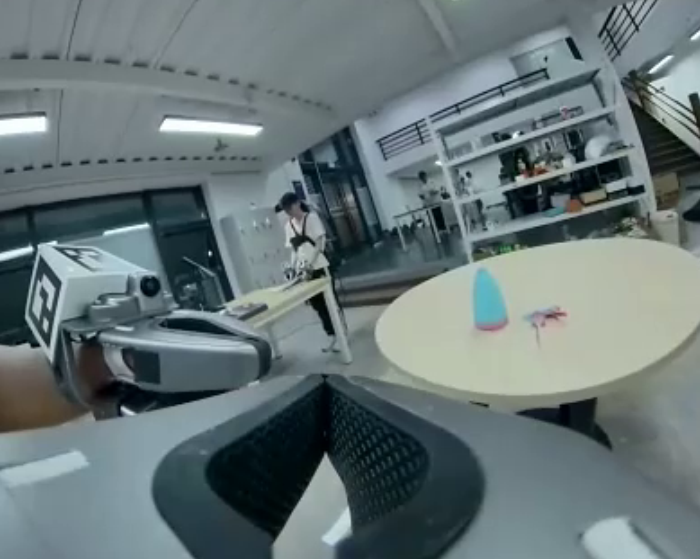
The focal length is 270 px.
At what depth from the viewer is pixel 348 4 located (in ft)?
5.223

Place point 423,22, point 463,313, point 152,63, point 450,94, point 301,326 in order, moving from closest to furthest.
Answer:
point 463,313
point 152,63
point 423,22
point 301,326
point 450,94

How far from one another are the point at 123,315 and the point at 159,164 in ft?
14.298

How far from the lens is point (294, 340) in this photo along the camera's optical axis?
128.41 inches

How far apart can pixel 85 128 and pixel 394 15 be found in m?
3.309

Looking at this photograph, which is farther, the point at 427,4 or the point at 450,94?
the point at 450,94

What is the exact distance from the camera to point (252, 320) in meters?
1.589

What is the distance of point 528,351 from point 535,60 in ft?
32.585

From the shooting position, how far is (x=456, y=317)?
79.2cm

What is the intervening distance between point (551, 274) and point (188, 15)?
2.577 m

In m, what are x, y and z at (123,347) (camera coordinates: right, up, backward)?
(-0.137, -0.046, -0.135)

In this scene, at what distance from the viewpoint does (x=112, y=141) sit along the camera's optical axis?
219.1 centimetres

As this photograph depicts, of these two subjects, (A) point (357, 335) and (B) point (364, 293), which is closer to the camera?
(A) point (357, 335)

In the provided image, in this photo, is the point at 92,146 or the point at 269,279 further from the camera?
the point at 269,279

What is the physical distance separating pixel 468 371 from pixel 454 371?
0.098ft

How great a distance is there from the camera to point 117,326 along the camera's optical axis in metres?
0.147

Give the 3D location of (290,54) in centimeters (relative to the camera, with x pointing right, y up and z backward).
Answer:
(-54.4, 217.0, -206.0)

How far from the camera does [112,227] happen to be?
3.004m

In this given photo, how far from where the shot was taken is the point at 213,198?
3.995 meters

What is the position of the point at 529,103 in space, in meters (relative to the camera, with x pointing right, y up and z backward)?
(2.124, 1.934, -2.449)

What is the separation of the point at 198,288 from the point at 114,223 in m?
1.643

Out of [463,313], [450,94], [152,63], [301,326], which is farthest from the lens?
[450,94]

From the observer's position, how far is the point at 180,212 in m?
3.842
